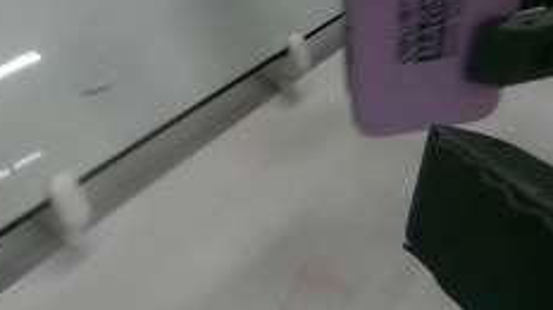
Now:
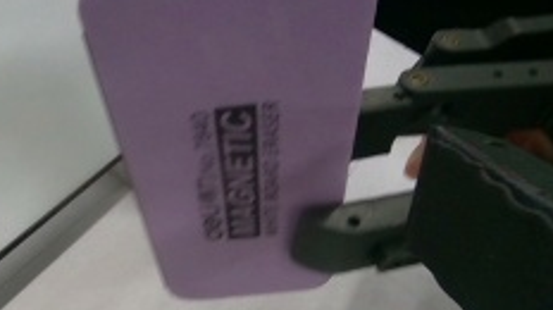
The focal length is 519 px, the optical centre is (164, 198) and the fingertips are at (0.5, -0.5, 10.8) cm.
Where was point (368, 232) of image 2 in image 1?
[541, 28]
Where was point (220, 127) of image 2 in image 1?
out of view
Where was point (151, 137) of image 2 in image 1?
out of view
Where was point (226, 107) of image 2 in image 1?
out of view
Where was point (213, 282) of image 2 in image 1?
[395, 114]
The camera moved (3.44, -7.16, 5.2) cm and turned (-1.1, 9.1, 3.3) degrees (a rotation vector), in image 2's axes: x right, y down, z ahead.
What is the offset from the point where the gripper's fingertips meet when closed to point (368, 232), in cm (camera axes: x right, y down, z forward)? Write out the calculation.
Match in image 1: (541, 28)
Lens distortion: small
With the camera's turn undone = (541, 28) rotated by (1.1, -9.1, -3.3) degrees = (420, 16)
Disparity in y = 16 - 232 = -216 px
Pixels from centre = 16 - 198 = -182 px
Depth = (focal length · move down - pixels from centre · move ahead) / disparity = (519 · (-7.16) - (-182) · 5.2) / (-216) = (-3716.04 - (-946.4)) / (-216) = -2769.64 / (-216) = 12.8 cm
Right of the camera = (x - centre x) · depth / focal length = (368 - 164) · 12.8 / 519 = 5.0 cm
Down from the camera = (y - centre y) · depth / focal length = (232 - 198) · 12.8 / 519 = 0.8 cm
Offset = (right, down, depth) - fingertips = (5.0, 0.8, 12.8) - (0.5, -0.5, 10.8) = (4.5, 1.3, 2.0) cm
Would the fingertips close on that exact spot? no
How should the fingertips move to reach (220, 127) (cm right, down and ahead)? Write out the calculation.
Match in image 1: out of view, so can't triangulate
Depth by eye ≈ 11.3 cm
Right of the camera = (x - centre x) · depth / focal length = (220 - 164) · 11.3 / 519 = 1.2 cm
Down from the camera = (y - centre y) · depth / focal length = (127 - 198) · 11.3 / 519 = -1.5 cm
Offset = (right, down, depth) - fingertips = (1.2, -1.5, 11.3) - (0.5, -0.5, 10.8) = (0.7, -1.0, 0.5) cm
Would the fingertips close on that exact spot? maybe
